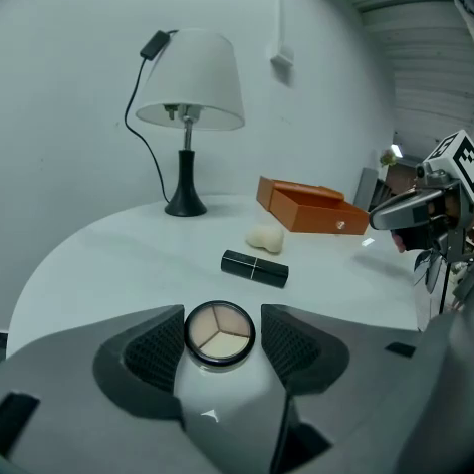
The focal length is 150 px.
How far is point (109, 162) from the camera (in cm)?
34.3
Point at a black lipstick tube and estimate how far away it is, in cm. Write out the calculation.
Location: (255, 268)
Opposite edges: (221, 259), (287, 278)
Span in the image = sqrt((287 - 221)^2 + (278 - 259)^2) = 69 px
Actual span ≈ 7.5 cm
Depth = focal length * actual span / span in the image = 150 * 7.5 / 69 = 16.3 cm
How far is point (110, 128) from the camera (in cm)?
30.4
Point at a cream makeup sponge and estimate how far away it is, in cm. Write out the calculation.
Location: (265, 237)
Opposite edges: (249, 231), (283, 242)
Span in the image = sqrt((283 - 249)^2 + (242 - 231)^2) = 36 px
Actual span ≈ 5.0 cm
Depth = focal length * actual span / span in the image = 150 * 5.0 / 36 = 20.8 cm
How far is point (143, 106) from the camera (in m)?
0.178
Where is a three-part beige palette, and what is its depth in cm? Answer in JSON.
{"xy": [220, 337], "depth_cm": 8.7}
